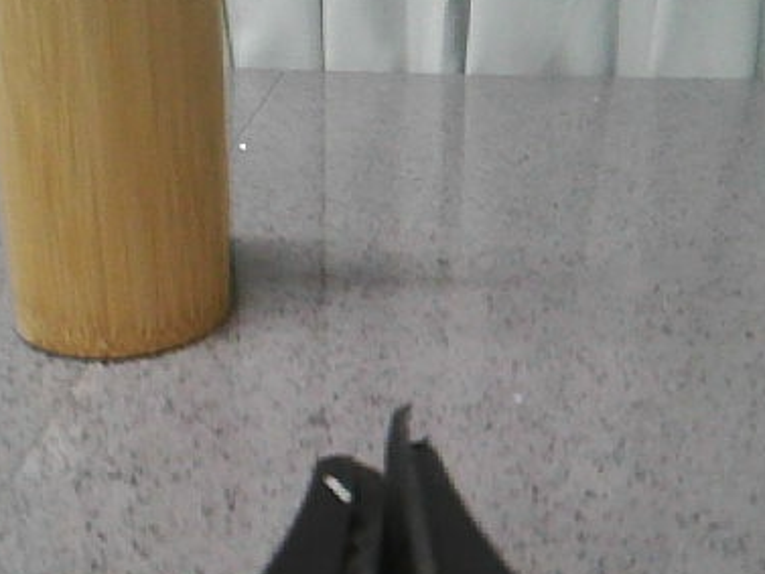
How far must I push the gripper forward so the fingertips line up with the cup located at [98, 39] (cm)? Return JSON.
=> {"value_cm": 21.4}
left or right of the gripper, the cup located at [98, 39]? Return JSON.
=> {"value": "left"}
